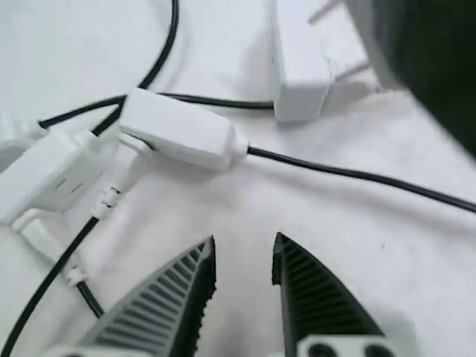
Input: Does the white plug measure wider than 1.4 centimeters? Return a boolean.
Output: True
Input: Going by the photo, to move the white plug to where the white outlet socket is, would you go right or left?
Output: Left
